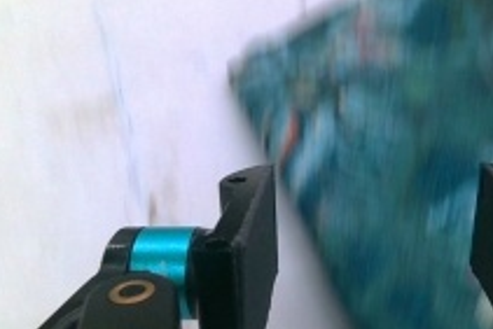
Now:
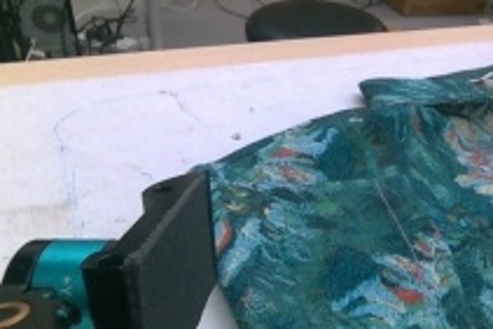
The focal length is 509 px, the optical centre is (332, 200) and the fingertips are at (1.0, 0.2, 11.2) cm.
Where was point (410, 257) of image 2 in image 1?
out of view
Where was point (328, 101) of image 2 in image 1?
out of view
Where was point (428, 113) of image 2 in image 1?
out of view
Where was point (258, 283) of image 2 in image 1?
[334, 193]
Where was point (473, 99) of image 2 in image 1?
out of view
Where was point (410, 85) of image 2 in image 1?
out of view
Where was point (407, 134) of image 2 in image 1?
out of view
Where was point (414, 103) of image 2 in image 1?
out of view
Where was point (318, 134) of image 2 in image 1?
[404, 1]
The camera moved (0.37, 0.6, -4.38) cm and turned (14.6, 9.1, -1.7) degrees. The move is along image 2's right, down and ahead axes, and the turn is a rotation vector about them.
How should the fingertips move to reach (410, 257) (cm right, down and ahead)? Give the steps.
In image 1: out of view, so can't triangulate
Depth by eye ≈ 23.0 cm
Right of the camera = (x - centre x) * depth / focal length = (410 - 332) * 23.0 / 509 = 3.5 cm
Down from the camera = (y - centre y) * depth / focal length = (257 - 200) * 23.0 / 509 = 2.6 cm
From the fingertips = (right, down, depth) - fingertips = (3.5, 2.6, 23.0) - (1.0, 0.2, 11.2) = (2.5, 2.4, 11.8) cm
Between the fingers? no
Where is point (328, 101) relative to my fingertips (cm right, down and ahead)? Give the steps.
In image 1: out of view, so can't triangulate
Depth by eye ≈ 34.3 cm
Right of the camera = (x - centre x) * depth / focal length = (328 - 332) * 34.3 / 509 = -0.3 cm
Down from the camera = (y - centre y) * depth / focal length = (101 - 200) * 34.3 / 509 = -6.7 cm
From the fingertips = (right, down, depth) - fingertips = (-0.3, -6.7, 34.3) - (1.0, 0.2, 11.2) = (-1.3, -6.9, 23.1) cm
Between the fingers? no
